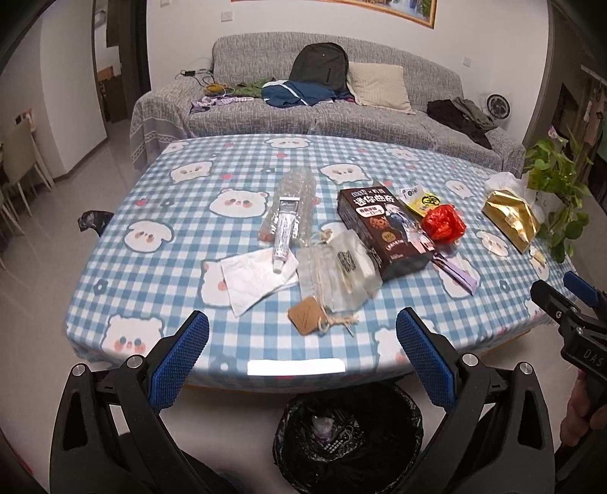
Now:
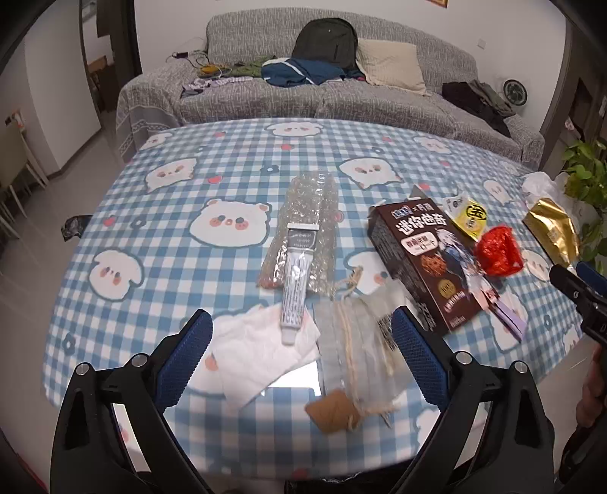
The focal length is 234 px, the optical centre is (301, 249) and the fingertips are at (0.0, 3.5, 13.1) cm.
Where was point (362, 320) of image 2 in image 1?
[327, 255]
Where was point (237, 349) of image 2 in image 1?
[242, 273]
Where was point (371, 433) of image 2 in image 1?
[338, 338]
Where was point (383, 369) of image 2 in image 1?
[342, 286]
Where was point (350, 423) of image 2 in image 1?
[319, 323]
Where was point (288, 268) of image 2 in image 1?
[279, 223]
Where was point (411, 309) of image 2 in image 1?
[362, 249]
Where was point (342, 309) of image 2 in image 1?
[314, 250]
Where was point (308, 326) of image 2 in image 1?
[291, 260]
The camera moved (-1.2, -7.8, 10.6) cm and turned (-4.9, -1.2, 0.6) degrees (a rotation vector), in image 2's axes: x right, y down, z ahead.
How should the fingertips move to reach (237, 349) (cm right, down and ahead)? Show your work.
Match in image 1: (242, 273)
Lens distortion: too large to triangulate
Estimated depth ≈ 18.8 cm
Right of the camera ≈ -5.7 cm
Down from the camera ≈ 8.8 cm
From the fingertips = (right, down, depth) - fingertips = (-5.7, 8.8, 18.8) - (0.0, 3.5, 13.1) = (-5.7, 5.3, 5.7) cm
Between the fingers? no
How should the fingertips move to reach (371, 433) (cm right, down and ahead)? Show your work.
Match in image 1: (338, 338)
Lens distortion: too large to triangulate
Estimated depth ≈ 14.7 cm
Right of the camera ≈ 6.0 cm
Down from the camera ≈ 15.6 cm
From the fingertips = (right, down, depth) - fingertips = (6.0, 15.6, 14.7) - (0.0, 3.5, 13.1) = (6.0, 12.1, 1.6) cm
Between the fingers? no
